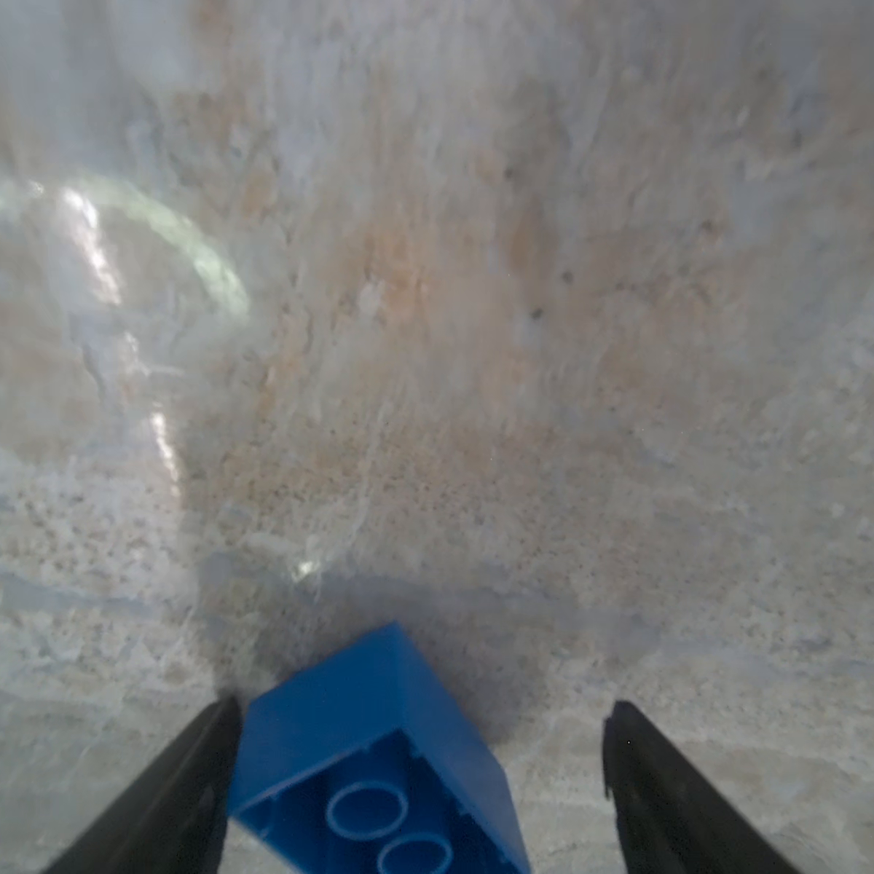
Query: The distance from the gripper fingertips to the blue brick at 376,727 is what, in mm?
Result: Something like 25 millimeters.
